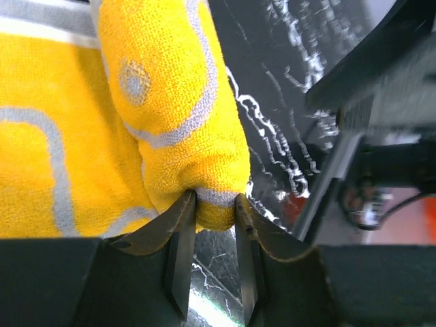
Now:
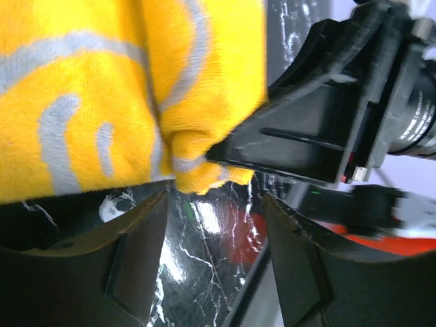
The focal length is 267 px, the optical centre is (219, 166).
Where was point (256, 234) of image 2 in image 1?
[274, 219]
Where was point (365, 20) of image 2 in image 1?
moved
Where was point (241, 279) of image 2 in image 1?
hidden
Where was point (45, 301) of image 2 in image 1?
on the gripper
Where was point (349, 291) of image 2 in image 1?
on the gripper
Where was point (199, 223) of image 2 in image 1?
hidden
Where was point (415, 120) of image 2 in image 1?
out of view
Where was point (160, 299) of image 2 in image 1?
hidden
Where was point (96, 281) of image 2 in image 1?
on the gripper
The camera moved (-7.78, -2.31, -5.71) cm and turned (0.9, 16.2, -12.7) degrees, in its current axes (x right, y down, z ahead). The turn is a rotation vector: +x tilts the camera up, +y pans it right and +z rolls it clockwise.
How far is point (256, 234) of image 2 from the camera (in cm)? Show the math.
In image 1: (274, 219)
Lens distortion: small
With the camera's turn undone = (274, 219) rotated by (-0.9, -16.2, 12.7) degrees = (185, 225)
Parallax in x = 185 − 256 = -71 px
Pixels from centre = 185 − 219 = -34 px
Depth = (focal length × move right − pixels from centre × move ahead) / parallax = (267 × (-7.78) − (-34) × (-5.71)) / (-71) = (-2077.26 − 194.14) / (-71) = -2271.4 / (-71) = 32.0 cm
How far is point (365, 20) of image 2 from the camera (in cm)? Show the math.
In image 1: it moved, so can't triangulate
Depth ≈ 13.3 cm
